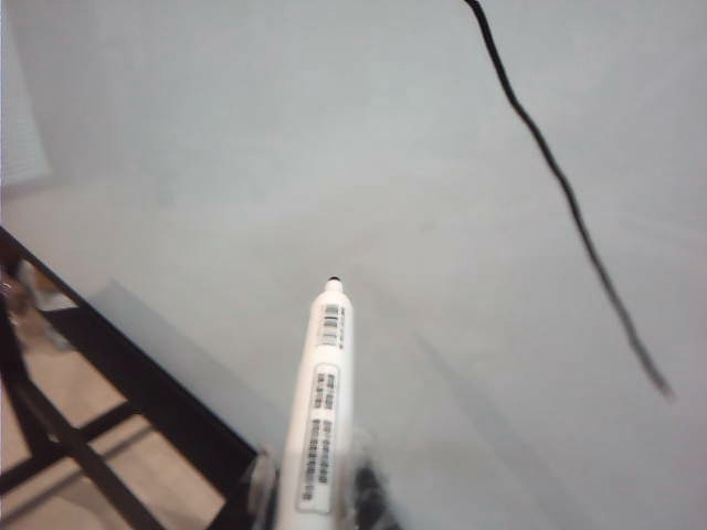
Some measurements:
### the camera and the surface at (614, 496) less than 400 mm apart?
Yes.

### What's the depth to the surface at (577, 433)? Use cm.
It's 20.7 cm away.

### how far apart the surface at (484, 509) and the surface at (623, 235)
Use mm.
Estimated: 148 mm.

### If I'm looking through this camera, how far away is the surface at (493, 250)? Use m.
Its depth is about 0.217 m.

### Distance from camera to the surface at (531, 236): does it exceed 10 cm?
Yes.

